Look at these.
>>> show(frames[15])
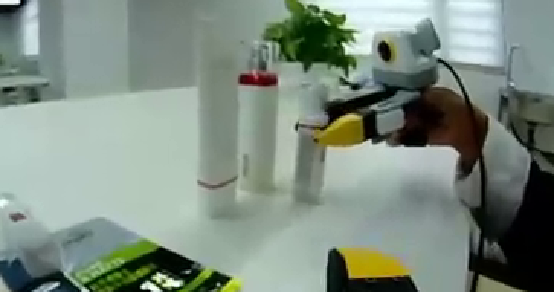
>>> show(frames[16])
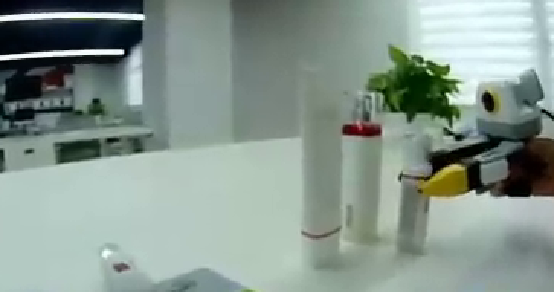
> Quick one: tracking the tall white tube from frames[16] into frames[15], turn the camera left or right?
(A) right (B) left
(B)
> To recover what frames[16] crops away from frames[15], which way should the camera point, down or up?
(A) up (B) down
(B)
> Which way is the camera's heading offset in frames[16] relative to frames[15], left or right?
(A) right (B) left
(B)
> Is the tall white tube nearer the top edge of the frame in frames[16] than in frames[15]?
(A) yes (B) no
(B)
